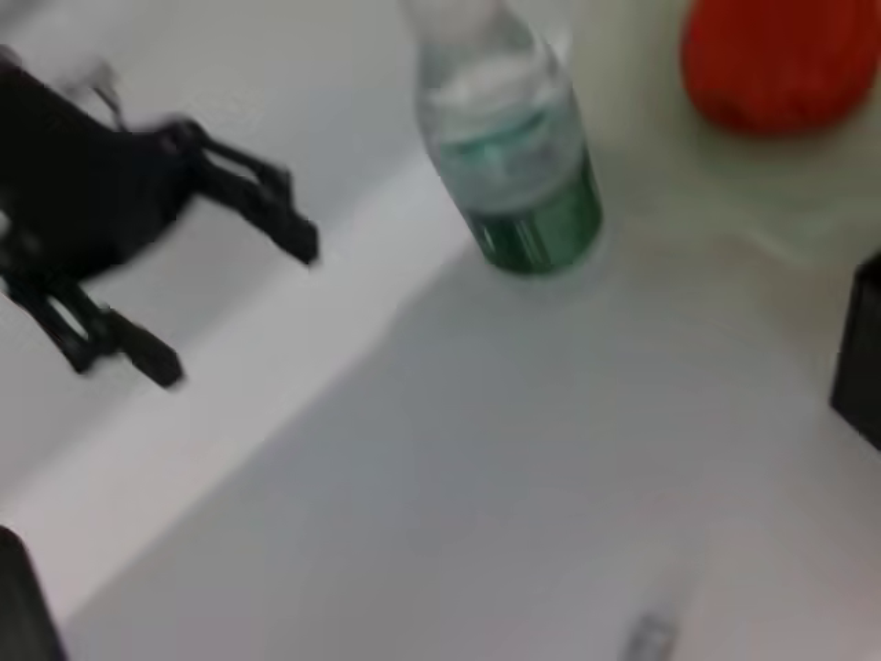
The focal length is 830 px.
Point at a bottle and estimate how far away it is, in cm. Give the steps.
Pixel: (497, 106)
Edge pixels: (427, 147), (580, 113)
Size in pixels = √((580 − 427)² + (147 − 113)²) = 157 px
Real size ≈ 5.9 cm
Distance from the camera = focal length × real size / size in pixels = 830 × 5.9 / 157 = 31.2 cm
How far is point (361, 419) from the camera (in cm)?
39.1
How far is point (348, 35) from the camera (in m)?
0.532
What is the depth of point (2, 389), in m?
0.473
